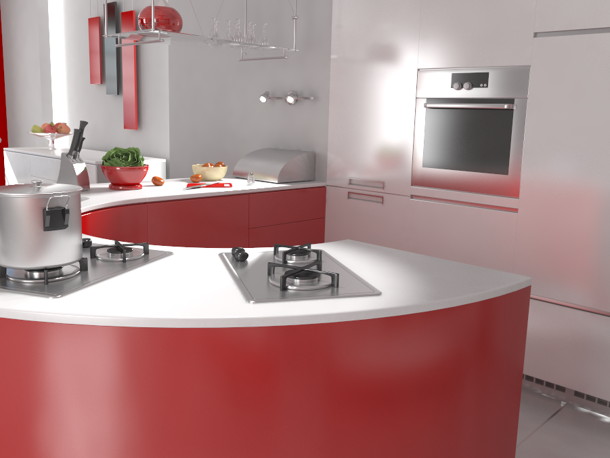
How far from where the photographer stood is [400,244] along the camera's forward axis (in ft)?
10.6

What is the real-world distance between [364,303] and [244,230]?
6.45ft

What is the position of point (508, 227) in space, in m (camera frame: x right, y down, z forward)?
(0.95, -0.01, 2.79)

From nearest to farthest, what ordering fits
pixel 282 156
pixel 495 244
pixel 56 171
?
pixel 495 244, pixel 282 156, pixel 56 171

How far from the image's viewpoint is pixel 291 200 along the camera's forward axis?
3.38 metres

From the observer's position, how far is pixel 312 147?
361cm

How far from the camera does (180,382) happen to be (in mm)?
1161

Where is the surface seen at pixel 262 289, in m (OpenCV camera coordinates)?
(-0.09, 0.13, 1.31)

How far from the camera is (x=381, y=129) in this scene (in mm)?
3241

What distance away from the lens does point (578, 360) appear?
2.63 meters

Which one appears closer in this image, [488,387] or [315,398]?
[315,398]

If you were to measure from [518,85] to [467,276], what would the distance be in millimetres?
1522

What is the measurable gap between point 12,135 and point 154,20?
15.4ft

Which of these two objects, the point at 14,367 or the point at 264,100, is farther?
the point at 264,100

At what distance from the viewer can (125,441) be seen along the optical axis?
1.18m

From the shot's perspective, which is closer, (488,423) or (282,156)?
(488,423)

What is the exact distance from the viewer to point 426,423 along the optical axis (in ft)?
4.36

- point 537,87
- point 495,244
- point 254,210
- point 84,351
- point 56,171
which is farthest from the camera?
point 56,171

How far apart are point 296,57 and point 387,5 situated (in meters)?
0.71

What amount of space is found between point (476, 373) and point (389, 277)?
11.8 inches

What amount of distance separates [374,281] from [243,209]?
1796mm

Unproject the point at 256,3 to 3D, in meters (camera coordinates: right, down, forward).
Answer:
(-0.31, -1.43, 3.81)

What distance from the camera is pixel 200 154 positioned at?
4.40 metres
